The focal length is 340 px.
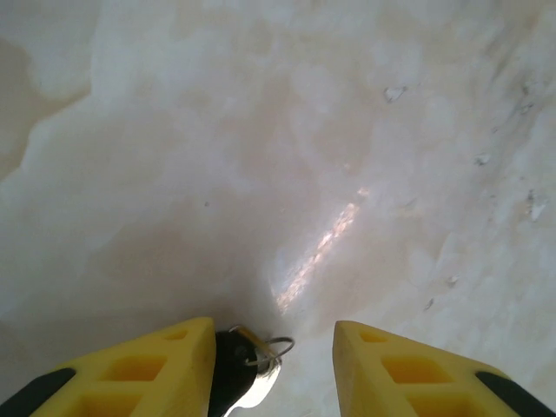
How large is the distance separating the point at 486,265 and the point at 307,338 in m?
0.092

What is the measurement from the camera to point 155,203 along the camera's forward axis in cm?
9.9

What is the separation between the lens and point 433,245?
0.139 metres

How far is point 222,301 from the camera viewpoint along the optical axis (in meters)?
0.107

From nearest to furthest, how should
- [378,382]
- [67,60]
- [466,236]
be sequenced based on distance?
[378,382] < [67,60] < [466,236]

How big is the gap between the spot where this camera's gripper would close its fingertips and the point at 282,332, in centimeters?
2.2

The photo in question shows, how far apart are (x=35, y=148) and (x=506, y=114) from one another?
184mm

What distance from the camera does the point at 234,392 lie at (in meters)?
0.096

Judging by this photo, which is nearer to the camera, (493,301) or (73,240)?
(73,240)

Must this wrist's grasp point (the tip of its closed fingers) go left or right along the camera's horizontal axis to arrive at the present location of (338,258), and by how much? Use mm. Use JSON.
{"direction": "right", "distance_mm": 23}

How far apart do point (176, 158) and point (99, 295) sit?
1.74 inches

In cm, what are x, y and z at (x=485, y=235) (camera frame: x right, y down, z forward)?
(9.5, 1.1, 15.0)

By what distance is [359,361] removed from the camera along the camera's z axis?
0.069 metres

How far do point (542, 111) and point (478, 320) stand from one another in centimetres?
10.6

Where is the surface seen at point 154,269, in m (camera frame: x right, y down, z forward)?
(-0.034, 0.017, 0.099)

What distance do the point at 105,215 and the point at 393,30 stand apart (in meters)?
0.123

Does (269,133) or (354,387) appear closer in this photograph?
(354,387)

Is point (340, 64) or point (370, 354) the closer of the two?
point (370, 354)

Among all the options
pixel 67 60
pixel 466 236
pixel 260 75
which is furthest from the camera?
pixel 466 236

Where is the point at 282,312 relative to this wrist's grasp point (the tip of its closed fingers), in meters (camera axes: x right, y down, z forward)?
(0.003, 0.000, 0.021)

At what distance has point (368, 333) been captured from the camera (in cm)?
8.2

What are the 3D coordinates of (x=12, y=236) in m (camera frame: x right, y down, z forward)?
(-0.066, 0.006, 0.086)

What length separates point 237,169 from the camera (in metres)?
0.109

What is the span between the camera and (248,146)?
0.360 ft

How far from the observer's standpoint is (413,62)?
0.443 feet

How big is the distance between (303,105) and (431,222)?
0.234 feet

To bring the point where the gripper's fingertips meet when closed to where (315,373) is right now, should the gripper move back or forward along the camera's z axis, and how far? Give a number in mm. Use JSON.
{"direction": "forward", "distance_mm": 25}
